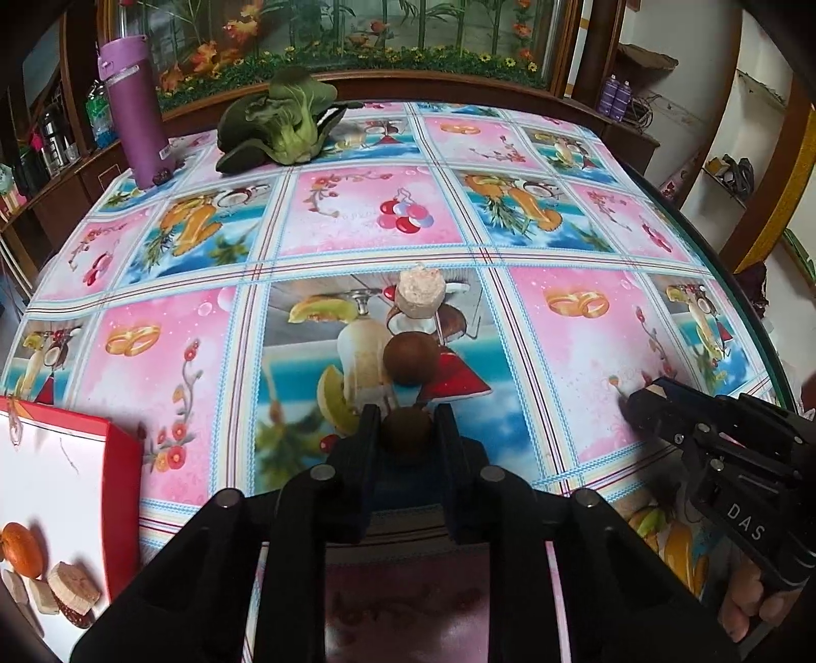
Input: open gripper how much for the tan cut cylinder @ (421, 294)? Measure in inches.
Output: About 0.9 inches, judging by the image.
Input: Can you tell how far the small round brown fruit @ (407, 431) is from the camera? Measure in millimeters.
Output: I'd say 105 millimeters.
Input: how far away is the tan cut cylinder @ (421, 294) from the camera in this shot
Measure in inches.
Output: Its depth is about 5.7 inches.
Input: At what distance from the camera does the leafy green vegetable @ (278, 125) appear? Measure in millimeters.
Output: The leafy green vegetable @ (278, 125) sits about 214 millimeters away.
